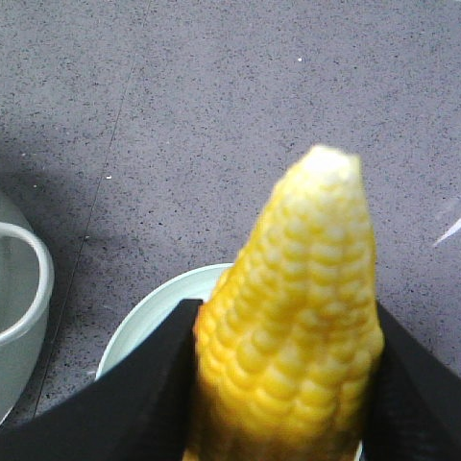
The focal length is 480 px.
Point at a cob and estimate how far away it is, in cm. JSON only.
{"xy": [288, 333], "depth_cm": 8.6}
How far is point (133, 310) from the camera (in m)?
0.360
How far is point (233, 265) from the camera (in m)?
0.097
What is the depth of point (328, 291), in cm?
8.4
